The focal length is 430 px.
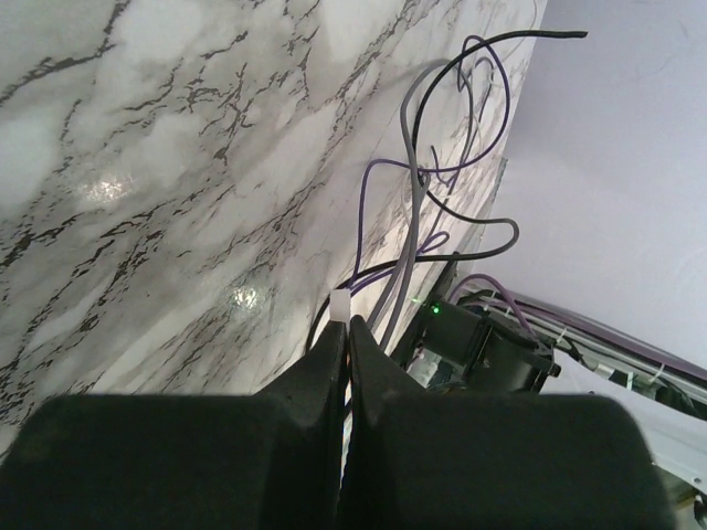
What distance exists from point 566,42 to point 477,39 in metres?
0.333

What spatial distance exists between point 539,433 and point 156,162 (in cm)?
9.9

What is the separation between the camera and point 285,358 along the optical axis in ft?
0.698

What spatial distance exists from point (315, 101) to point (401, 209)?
14.3cm

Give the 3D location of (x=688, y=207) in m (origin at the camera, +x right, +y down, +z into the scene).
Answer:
(0.456, -0.081, 0.582)

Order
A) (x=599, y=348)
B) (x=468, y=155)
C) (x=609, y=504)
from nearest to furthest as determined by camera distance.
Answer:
(x=609, y=504), (x=468, y=155), (x=599, y=348)

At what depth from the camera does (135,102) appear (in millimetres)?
90

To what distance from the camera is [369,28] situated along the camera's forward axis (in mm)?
160

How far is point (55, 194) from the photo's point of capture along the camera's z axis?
0.273 ft

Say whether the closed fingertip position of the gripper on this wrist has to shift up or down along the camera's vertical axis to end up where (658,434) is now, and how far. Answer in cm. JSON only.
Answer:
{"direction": "down", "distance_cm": 14.0}

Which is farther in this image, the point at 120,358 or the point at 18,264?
the point at 120,358

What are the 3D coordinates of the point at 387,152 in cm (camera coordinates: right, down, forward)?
(1.8, -5.9, 22.4)

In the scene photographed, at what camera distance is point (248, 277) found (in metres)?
0.155

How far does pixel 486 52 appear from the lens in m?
0.316

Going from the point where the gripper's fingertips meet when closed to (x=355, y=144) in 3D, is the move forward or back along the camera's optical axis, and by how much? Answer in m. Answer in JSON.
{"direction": "forward", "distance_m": 0.038}

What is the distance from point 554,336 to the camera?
79.5 cm

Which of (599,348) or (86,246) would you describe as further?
(599,348)

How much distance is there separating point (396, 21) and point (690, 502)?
0.501 metres

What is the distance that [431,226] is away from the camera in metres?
0.378

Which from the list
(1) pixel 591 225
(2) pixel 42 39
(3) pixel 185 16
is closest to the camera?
(2) pixel 42 39

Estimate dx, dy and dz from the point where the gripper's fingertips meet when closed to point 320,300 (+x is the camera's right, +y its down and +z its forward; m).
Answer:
(-0.010, 0.000, 0.073)

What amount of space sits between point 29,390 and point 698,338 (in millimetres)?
880

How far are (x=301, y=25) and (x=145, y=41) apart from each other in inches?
2.13

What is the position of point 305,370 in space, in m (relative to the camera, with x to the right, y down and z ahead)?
(-0.010, 0.022, 0.093)

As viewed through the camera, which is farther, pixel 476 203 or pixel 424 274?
pixel 476 203

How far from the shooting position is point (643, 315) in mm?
721

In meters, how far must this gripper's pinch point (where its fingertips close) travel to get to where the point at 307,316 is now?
0.069
